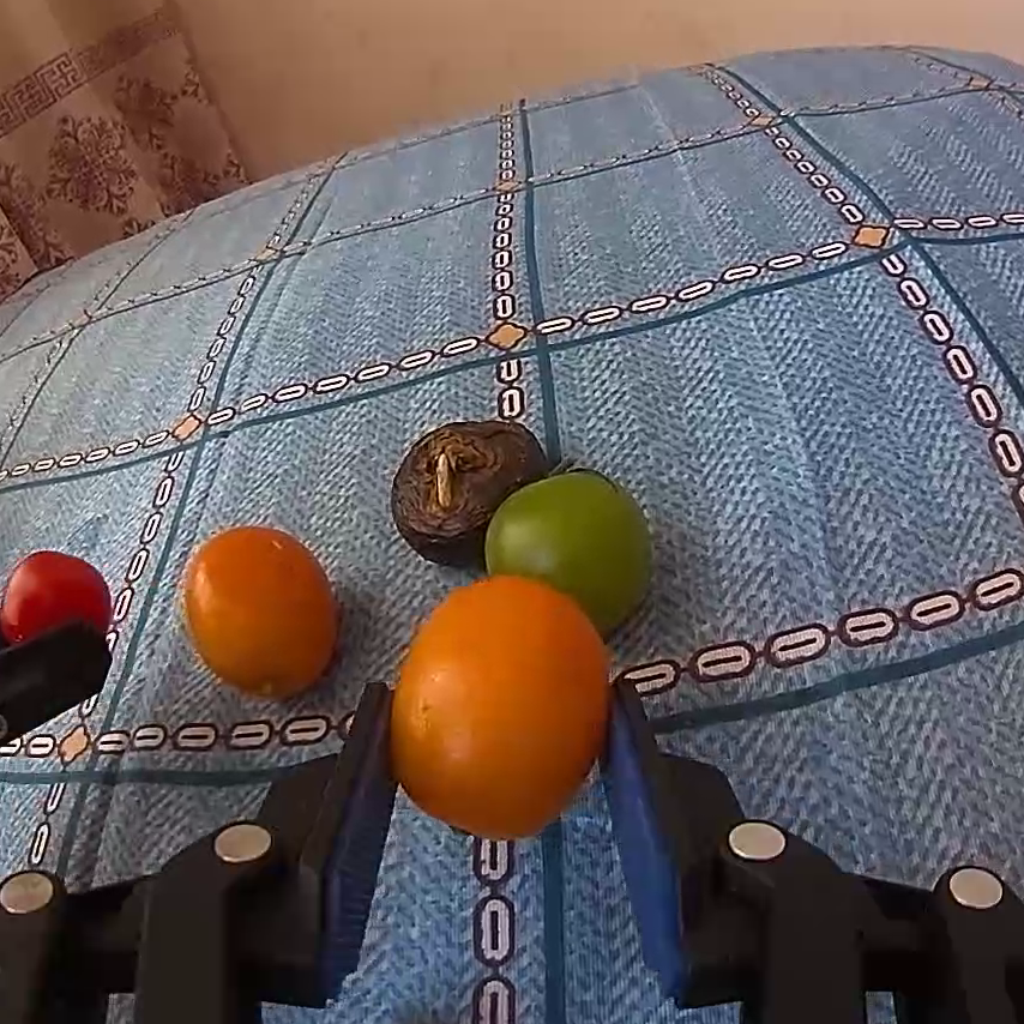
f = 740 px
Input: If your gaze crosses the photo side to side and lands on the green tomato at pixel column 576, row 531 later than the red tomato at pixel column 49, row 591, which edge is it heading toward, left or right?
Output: Right
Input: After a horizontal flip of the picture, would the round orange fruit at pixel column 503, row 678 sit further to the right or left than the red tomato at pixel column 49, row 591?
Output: Left
